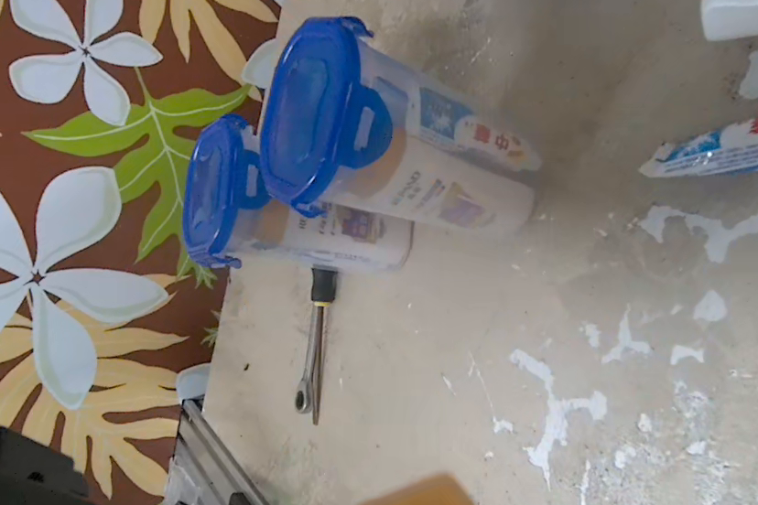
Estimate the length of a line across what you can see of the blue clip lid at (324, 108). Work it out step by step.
Physical size ≈ 7.6 cm
Opposite edges: (319, 18), (329, 186)
Size in the image = √((329 − 319)² + (186 − 18)²) = 168 px
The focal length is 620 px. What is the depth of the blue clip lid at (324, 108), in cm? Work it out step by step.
Distance from the camera = focal length × physical size / size in the image = 620 × 7.6 / 168 = 28.0 cm
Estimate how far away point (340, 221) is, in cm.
41.8
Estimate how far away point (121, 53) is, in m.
0.672
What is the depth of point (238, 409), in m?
0.674
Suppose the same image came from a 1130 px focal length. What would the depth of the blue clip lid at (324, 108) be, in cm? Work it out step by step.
Distance from the camera = focal length × physical size / size in the image = 1130 × 7.6 / 168 = 51.1 cm
